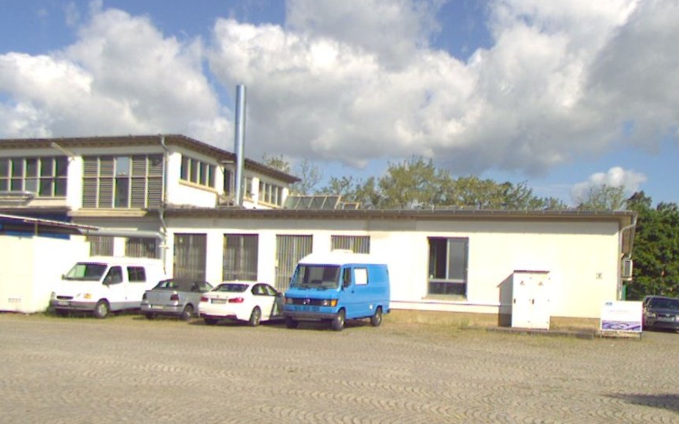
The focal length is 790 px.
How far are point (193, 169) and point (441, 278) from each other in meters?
13.1

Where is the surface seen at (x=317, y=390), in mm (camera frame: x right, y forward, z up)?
(-293, 10460, -2311)

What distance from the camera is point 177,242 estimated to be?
3425 centimetres

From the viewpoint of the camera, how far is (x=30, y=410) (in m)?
8.26

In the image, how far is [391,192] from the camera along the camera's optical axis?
3061 inches

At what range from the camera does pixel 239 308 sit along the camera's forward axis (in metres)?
24.5

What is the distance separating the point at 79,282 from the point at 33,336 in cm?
952

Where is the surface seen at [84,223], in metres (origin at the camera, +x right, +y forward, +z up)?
(-11.54, 36.01, -0.56)

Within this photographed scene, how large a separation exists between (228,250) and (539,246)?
12.8 m

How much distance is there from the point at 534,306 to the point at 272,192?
20.2 meters

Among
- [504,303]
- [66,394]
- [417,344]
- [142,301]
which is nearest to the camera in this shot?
[66,394]

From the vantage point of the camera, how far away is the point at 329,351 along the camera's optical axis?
16.4m

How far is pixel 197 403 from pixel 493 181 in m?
71.3

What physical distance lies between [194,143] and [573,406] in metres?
27.3

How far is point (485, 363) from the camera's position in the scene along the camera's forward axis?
15759 mm

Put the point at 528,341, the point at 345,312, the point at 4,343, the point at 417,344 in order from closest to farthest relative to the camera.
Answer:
the point at 4,343
the point at 417,344
the point at 528,341
the point at 345,312

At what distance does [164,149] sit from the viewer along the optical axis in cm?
3476

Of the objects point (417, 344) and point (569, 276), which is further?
point (569, 276)

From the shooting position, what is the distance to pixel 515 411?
981cm

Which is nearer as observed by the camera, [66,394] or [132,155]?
[66,394]

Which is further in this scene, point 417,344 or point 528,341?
point 528,341

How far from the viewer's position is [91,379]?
10.9 m

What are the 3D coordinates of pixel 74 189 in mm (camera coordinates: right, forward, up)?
(-12035, 36200, 951)
